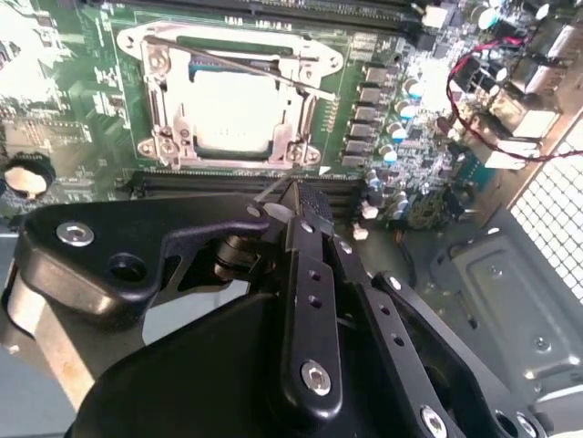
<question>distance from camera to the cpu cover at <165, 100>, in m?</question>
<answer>0.175</answer>
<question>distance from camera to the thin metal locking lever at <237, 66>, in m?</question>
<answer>0.167</answer>
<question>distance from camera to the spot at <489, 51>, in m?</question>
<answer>0.179</answer>
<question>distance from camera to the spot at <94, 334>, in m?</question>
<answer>0.065</answer>
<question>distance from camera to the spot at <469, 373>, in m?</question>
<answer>0.089</answer>
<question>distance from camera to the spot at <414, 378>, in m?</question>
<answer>0.073</answer>
